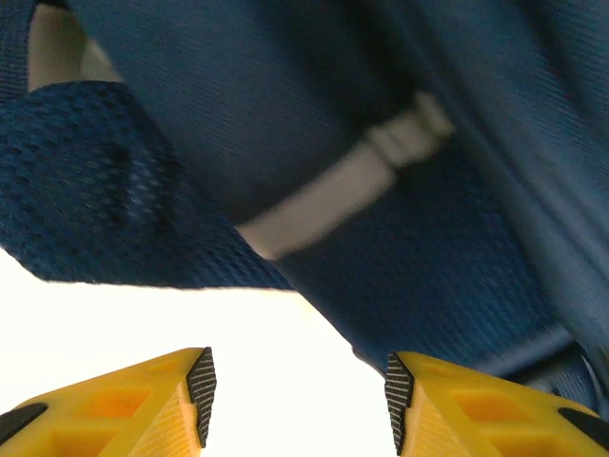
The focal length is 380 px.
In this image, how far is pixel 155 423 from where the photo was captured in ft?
0.20

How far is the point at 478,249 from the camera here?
0.327ft

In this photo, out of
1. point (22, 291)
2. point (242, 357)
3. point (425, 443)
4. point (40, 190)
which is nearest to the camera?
point (425, 443)

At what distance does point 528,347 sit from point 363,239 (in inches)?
2.37

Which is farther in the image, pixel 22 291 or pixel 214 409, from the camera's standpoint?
pixel 214 409

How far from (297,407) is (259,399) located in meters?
0.02

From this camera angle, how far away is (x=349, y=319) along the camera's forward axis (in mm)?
106

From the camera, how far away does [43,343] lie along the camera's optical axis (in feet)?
0.44

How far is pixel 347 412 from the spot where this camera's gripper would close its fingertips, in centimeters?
11.6

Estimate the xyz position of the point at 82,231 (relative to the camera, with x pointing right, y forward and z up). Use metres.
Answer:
(-0.055, 0.095, 0.000)

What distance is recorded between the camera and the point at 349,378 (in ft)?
0.61

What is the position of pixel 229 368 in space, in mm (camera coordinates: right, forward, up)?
(-30, 162, -60)

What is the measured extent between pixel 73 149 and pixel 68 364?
0.09m

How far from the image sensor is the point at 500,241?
9.9 centimetres

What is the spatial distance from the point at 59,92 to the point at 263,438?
0.541 feet

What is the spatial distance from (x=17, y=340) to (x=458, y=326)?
0.15 meters

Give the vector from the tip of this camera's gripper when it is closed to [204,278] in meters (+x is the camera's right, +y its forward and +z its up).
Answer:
(-0.028, 0.015, 0.021)

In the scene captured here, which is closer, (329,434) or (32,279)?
(32,279)

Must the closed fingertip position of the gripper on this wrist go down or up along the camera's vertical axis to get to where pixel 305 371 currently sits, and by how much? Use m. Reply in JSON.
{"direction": "down", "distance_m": 0.031}

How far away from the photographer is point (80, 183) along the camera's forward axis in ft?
0.31

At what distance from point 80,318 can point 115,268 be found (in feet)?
0.18

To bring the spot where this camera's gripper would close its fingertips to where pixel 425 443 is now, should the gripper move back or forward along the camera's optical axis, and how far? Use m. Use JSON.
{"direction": "back", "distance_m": 0.025}

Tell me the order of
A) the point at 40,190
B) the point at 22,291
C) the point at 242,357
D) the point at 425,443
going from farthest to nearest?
the point at 242,357
the point at 22,291
the point at 40,190
the point at 425,443

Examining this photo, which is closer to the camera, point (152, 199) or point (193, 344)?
point (152, 199)

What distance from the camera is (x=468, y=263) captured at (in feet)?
0.33

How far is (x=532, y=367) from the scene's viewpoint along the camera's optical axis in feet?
0.36

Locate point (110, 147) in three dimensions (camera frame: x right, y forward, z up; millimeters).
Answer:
(-48, 96, 22)
